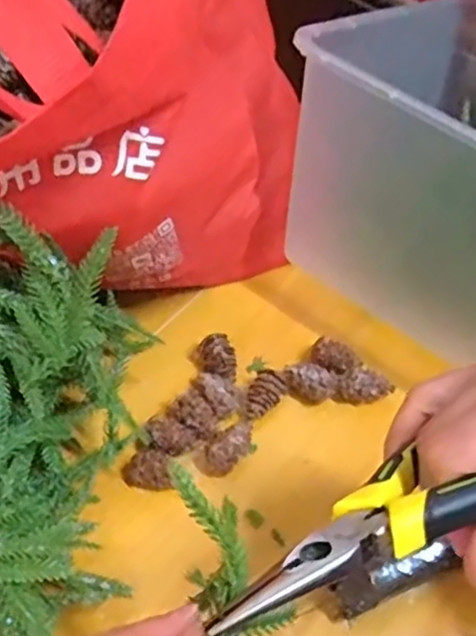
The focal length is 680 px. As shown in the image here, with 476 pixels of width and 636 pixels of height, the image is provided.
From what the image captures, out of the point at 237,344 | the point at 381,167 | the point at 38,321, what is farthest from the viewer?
the point at 237,344

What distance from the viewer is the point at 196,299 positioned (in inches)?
19.06

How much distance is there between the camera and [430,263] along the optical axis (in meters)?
0.482

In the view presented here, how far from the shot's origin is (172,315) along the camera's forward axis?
479 millimetres

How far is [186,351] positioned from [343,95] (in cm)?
19.2

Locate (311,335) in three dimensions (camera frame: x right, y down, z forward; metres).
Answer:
(0.052, 0.013, 0.484)

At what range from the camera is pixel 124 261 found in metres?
0.408

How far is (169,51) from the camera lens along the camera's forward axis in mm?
334

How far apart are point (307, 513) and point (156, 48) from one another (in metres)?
0.267

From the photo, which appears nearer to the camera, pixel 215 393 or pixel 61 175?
pixel 61 175

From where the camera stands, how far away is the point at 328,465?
0.431 meters

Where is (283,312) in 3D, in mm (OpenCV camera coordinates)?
(34, -3, 508)

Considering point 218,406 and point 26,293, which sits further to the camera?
point 218,406

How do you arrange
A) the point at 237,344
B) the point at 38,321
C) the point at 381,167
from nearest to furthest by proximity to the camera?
1. the point at 38,321
2. the point at 381,167
3. the point at 237,344

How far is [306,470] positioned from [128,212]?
0.192 meters

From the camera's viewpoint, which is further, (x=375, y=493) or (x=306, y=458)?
(x=306, y=458)

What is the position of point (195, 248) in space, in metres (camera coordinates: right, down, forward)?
(-0.026, -0.042, 0.438)

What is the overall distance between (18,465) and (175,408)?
103 millimetres

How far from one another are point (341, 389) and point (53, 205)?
215mm

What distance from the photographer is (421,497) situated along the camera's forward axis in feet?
0.741

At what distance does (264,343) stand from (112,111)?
217mm

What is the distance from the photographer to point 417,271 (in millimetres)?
500

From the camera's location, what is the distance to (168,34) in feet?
1.098
